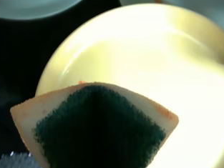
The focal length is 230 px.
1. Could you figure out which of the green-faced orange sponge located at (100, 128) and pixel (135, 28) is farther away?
pixel (135, 28)
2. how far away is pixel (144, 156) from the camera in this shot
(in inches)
2.7
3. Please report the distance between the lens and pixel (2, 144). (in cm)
20.3
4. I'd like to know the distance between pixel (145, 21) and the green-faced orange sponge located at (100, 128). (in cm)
13.8
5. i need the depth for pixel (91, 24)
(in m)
0.181
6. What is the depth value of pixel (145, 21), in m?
0.190
